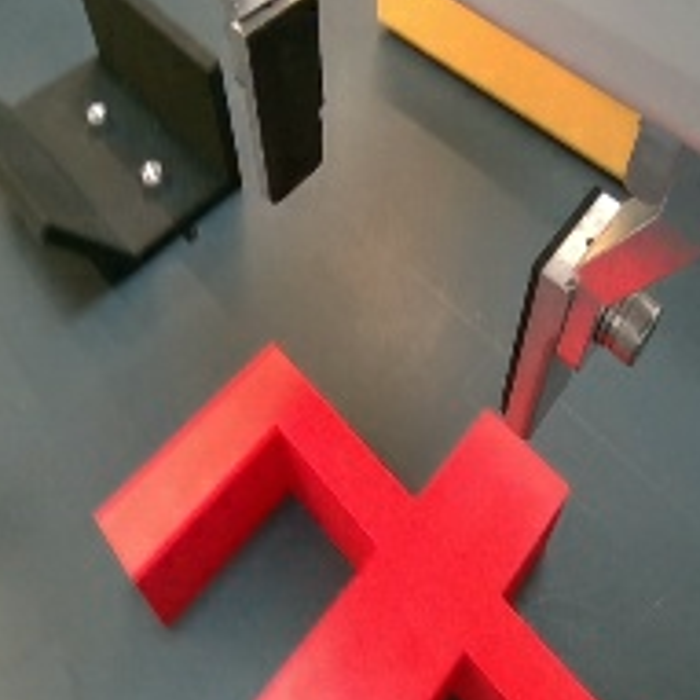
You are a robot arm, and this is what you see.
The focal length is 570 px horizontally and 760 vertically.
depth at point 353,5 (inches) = 14
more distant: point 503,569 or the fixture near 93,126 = fixture near 93,126
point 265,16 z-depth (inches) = 6
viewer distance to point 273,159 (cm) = 18
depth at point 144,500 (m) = 0.17
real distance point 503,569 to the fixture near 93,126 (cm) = 26
